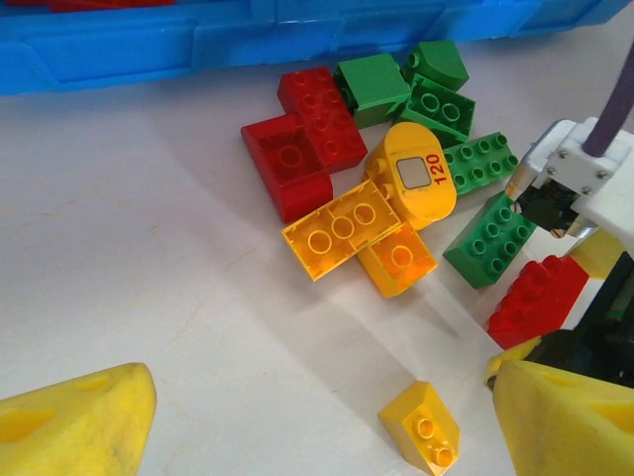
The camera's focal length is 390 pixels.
> How much distance lies between the long red lego @ x=533, y=309 and the small yellow lego @ x=408, y=168, point to point (inches)? Round it.
Approximately 4 inches.
> how wide would u say the small yellow lego @ x=408, y=168 is
Give it in inches. Round it.
It's about 2 inches across.
> Tell me the distance from the viewpoint to the small yellow lego @ x=408, y=168. Give it in inches. Round it.
Around 9 inches.
